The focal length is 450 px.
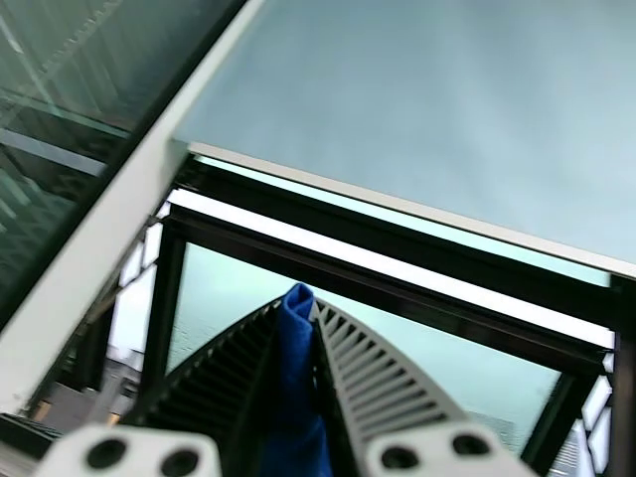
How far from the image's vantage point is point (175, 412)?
0.279 ft

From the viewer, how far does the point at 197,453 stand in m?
0.071

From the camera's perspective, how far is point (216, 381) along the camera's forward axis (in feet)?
0.311

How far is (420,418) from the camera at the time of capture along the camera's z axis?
3.26 inches

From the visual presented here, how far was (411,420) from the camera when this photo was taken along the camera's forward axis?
0.270ft

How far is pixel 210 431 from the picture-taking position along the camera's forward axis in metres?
0.082
